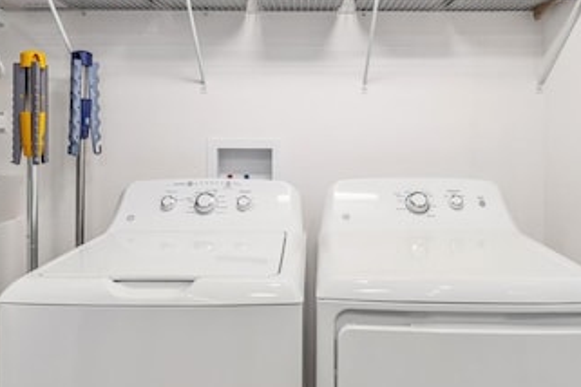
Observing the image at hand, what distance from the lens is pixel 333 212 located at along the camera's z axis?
1.68 metres

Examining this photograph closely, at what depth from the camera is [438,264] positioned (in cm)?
128

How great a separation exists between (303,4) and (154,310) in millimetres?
1197

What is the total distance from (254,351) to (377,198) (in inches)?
28.5

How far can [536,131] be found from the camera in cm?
196

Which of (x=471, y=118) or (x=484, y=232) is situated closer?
(x=484, y=232)

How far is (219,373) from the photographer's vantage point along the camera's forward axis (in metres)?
1.18

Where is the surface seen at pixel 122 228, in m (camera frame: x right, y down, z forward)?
(-0.55, 0.10, 1.69)

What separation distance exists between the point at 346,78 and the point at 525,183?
83cm

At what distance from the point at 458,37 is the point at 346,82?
0.48 metres

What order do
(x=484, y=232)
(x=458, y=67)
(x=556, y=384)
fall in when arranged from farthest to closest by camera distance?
(x=458, y=67), (x=484, y=232), (x=556, y=384)

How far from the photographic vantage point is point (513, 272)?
121cm

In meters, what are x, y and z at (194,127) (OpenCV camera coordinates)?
(-0.38, -0.27, 2.00)

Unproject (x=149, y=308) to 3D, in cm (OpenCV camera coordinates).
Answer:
(-31, 25, 117)

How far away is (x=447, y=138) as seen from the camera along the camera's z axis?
1.97 metres

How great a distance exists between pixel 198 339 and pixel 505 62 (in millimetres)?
1547

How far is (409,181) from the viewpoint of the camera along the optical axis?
1.72 metres

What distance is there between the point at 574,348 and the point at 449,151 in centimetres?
98

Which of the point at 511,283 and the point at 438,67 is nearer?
the point at 511,283

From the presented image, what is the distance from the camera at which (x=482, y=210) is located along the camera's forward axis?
1661mm

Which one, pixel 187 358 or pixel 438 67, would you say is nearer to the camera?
pixel 187 358

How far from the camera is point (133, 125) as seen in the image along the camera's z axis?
200 cm

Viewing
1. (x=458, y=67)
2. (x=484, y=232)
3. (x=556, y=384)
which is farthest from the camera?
(x=458, y=67)
